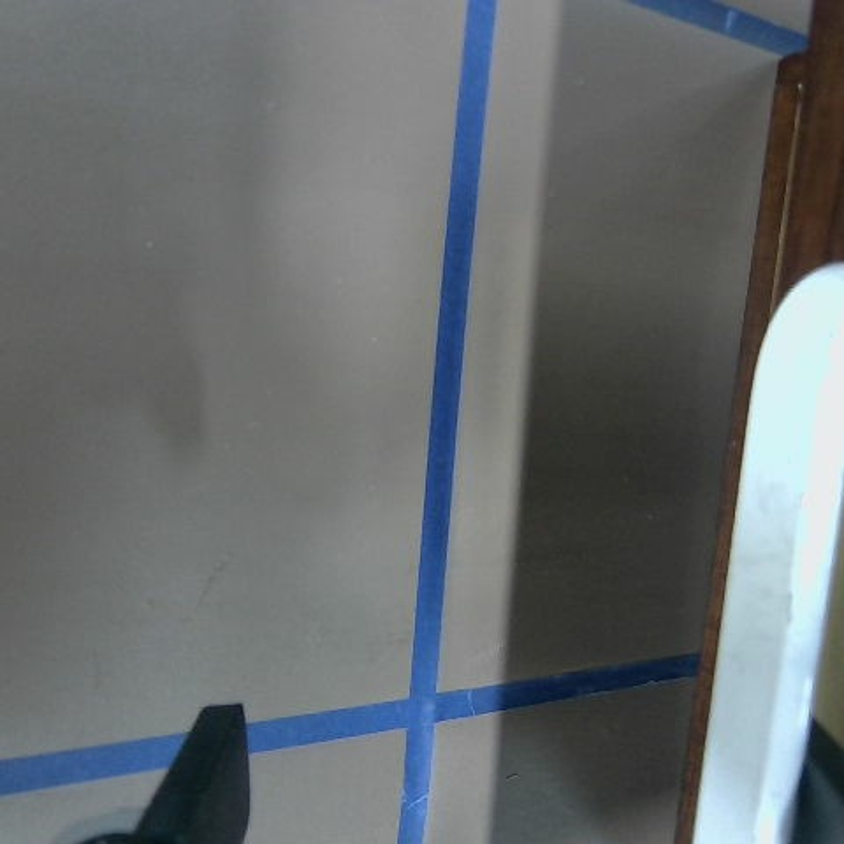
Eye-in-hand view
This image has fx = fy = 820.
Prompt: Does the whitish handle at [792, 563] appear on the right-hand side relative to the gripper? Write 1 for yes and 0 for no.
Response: 1

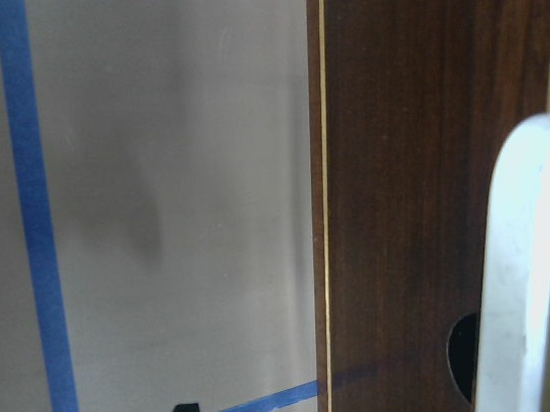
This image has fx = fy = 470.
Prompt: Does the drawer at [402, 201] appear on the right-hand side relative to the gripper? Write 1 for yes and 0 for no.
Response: 1

